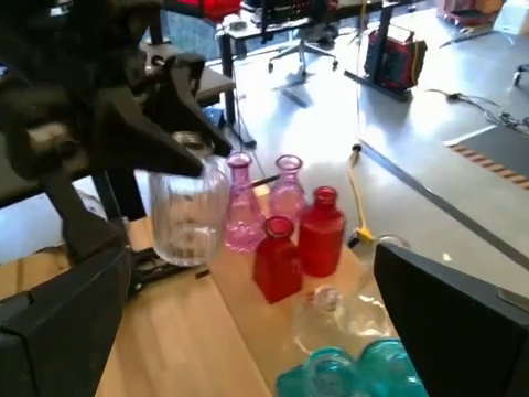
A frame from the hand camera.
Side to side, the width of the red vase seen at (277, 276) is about 56mm.
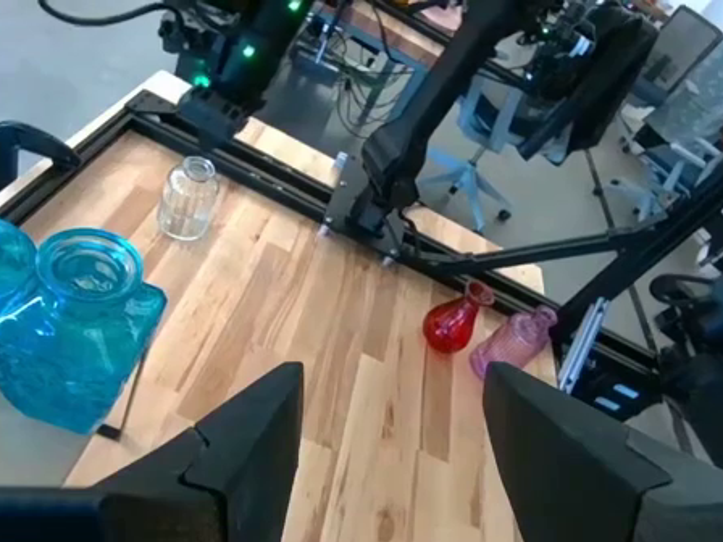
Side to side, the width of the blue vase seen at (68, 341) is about 57mm.
